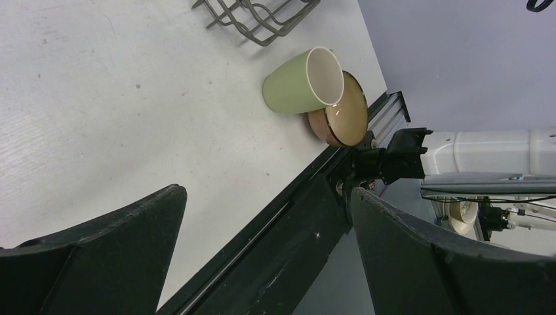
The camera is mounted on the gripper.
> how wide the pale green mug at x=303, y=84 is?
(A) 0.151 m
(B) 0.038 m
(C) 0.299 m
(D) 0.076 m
D
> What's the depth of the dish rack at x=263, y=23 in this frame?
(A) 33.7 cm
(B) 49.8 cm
A
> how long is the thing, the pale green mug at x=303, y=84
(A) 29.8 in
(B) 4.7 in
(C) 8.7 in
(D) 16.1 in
B
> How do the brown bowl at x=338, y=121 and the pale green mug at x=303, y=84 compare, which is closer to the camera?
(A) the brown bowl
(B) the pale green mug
B
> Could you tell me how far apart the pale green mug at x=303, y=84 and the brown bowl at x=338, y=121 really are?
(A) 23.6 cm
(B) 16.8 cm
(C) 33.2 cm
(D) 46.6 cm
B
